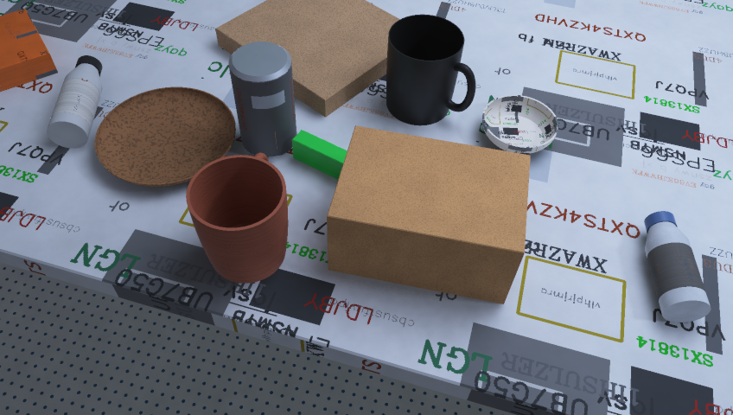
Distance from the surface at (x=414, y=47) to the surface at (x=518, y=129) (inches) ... 6 inches
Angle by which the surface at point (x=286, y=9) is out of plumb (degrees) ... 90 degrees
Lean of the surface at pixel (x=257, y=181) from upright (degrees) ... 2 degrees
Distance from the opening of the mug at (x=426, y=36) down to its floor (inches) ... 4 inches
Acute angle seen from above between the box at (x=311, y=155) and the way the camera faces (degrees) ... 61 degrees
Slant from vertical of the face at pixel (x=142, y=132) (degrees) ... 90 degrees
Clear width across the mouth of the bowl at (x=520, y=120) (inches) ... 3 inches
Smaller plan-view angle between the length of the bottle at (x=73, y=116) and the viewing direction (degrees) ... 6 degrees
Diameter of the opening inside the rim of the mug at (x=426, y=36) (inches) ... 3 inches
